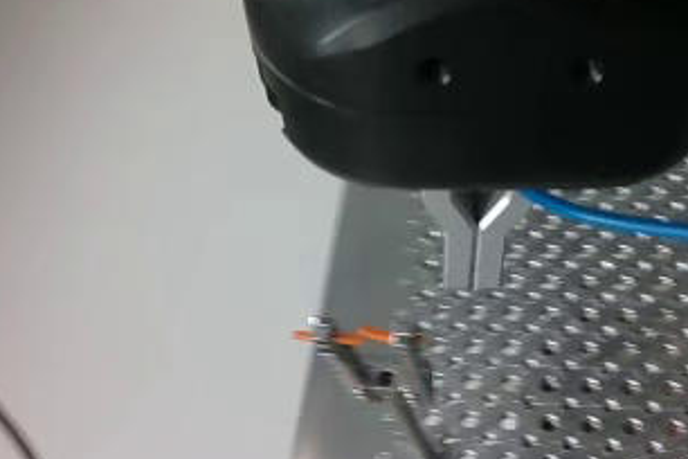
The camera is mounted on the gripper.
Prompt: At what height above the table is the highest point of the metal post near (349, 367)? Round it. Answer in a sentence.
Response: Its top is 6 in up.

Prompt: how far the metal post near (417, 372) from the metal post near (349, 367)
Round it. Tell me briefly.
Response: Straight line: 1 in.

